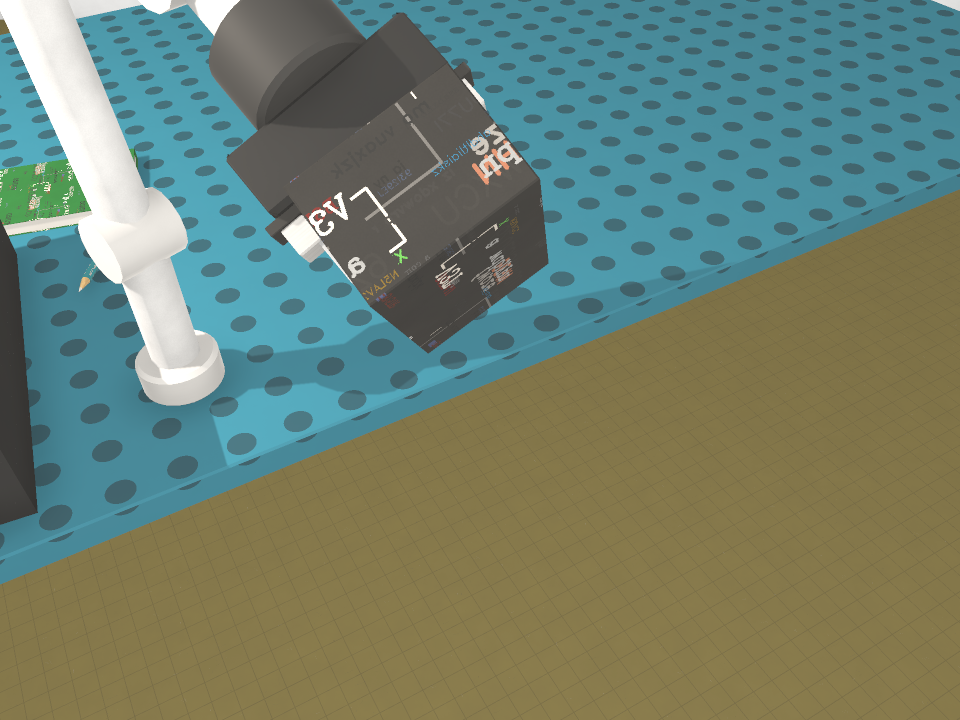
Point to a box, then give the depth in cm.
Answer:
(428, 210), 36.7 cm

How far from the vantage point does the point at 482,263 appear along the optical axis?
1.380 feet

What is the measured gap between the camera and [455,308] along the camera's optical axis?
46.3 cm

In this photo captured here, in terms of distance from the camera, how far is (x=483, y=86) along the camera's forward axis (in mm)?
1280

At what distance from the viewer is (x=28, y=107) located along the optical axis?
1274 mm

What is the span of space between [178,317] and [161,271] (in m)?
0.051

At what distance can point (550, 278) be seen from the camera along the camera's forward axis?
3.100 ft

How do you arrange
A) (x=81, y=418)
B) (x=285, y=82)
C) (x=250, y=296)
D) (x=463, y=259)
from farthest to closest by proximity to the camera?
1. (x=250, y=296)
2. (x=81, y=418)
3. (x=285, y=82)
4. (x=463, y=259)

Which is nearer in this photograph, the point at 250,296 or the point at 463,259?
the point at 463,259

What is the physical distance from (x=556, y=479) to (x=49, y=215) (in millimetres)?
1022

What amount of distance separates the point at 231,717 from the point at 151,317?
86.6cm

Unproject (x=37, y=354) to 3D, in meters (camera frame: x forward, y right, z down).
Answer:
(0.880, -0.438, -0.005)

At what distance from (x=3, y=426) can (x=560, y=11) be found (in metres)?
1.114

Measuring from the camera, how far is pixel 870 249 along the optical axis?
222.7 centimetres

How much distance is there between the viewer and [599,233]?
3.290 feet

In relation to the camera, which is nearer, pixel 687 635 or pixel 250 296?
pixel 250 296

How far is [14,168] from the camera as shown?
1.115 m

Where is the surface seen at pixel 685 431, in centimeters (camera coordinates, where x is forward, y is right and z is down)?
(179.6, 41.6, 14.5)
